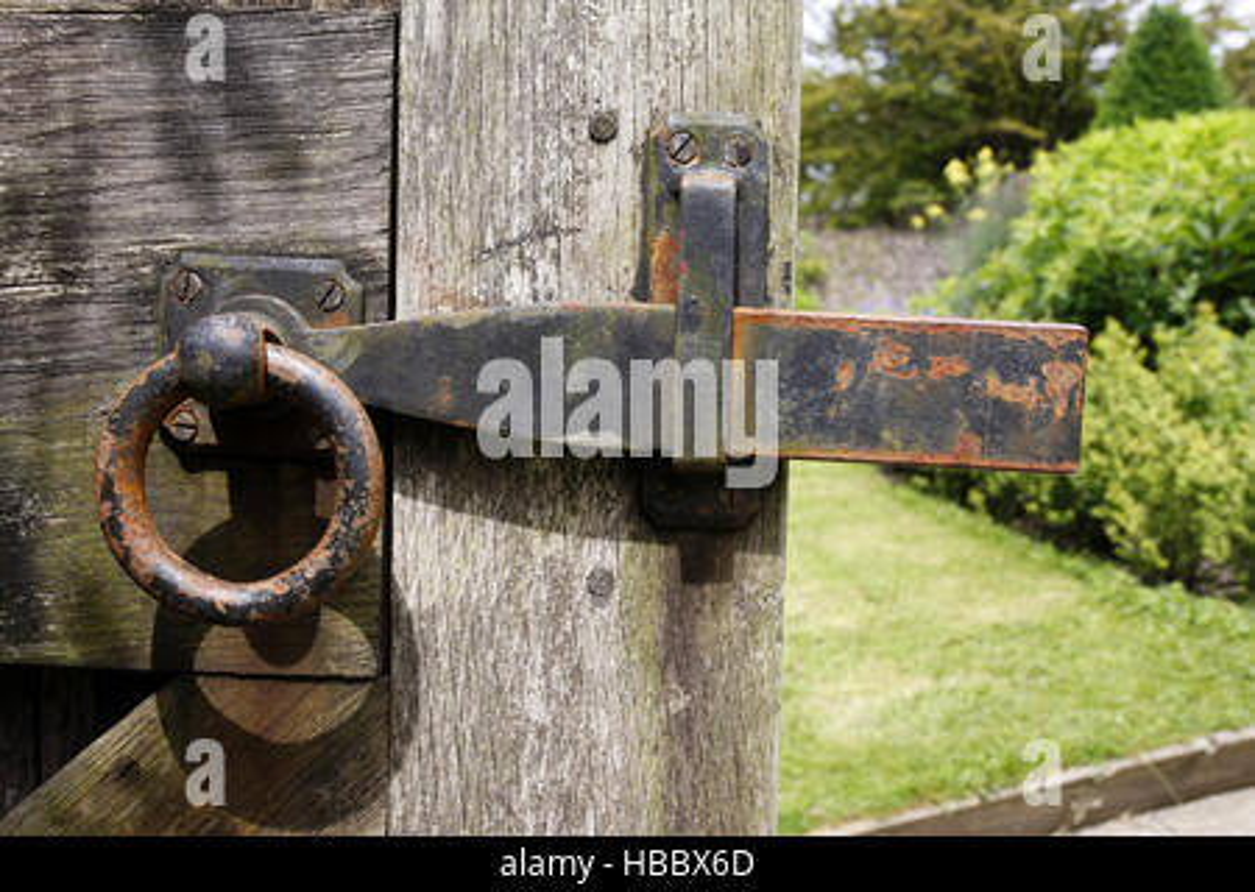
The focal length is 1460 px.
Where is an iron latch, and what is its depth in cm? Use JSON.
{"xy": [620, 366], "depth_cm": 37.1}
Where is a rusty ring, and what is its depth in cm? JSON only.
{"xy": [196, 581], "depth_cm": 36.1}
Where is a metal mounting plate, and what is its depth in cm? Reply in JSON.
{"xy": [704, 285], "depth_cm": 36.6}
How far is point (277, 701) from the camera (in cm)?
40.1
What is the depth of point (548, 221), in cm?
38.7
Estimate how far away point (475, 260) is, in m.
0.39
